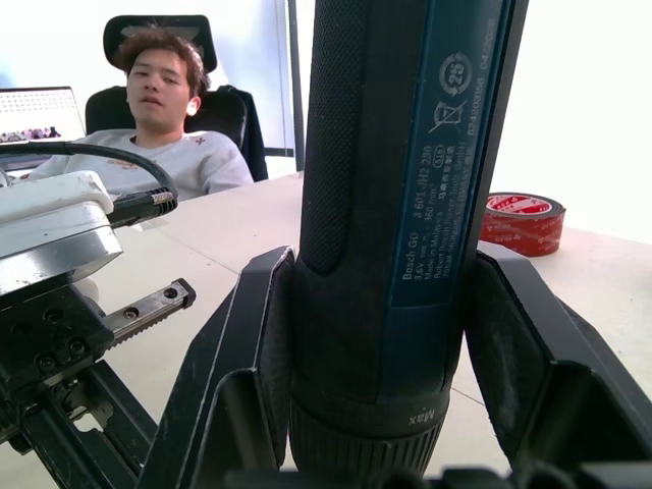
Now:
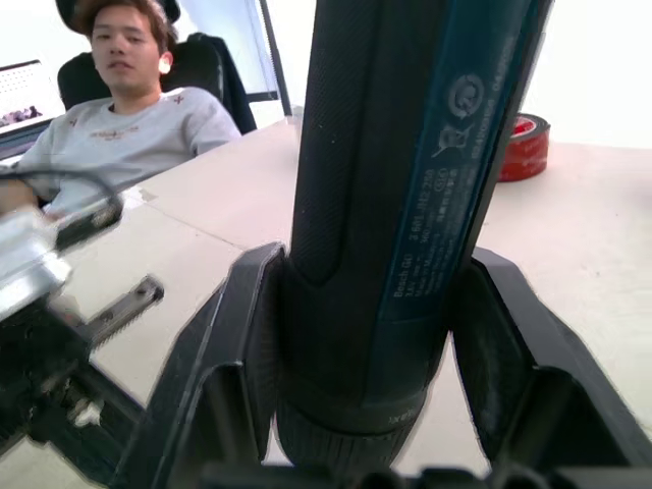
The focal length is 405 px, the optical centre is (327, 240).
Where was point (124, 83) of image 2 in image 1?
[151, 118]
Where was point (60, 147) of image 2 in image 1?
[74, 167]
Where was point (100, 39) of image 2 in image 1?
[137, 75]
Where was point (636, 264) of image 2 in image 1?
out of view
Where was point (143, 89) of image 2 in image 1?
[167, 126]
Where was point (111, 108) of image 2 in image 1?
[133, 139]
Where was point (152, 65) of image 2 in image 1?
[180, 106]
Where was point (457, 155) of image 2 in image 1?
on the gripper
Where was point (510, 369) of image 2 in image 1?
on the gripper
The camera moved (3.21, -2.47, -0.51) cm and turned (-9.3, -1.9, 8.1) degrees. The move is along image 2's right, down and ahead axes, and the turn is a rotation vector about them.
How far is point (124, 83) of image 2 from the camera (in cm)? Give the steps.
Match in image 1: (151, 118)
Lens distortion: small
Corrected for the turn = (151, 118) rotated by (9.3, 1.9, -8.1) degrees = (136, 72)
Parallax in x = 136 − 124 = 12 px
Pixels from centre = 136 − 327 = -191 px
Depth = (focal length × move right − pixels from centre × move ahead) ÷ parallax = (405 × 3.21 − (-191) × (-0.51)) ÷ 12 = (1300.05 − 97.41) ÷ 12 = 1202.64 ÷ 12 = 100.2 cm
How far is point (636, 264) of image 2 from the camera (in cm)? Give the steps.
Match in image 1: out of view, so can't triangulate
Estimated depth ≈ 33.1 cm
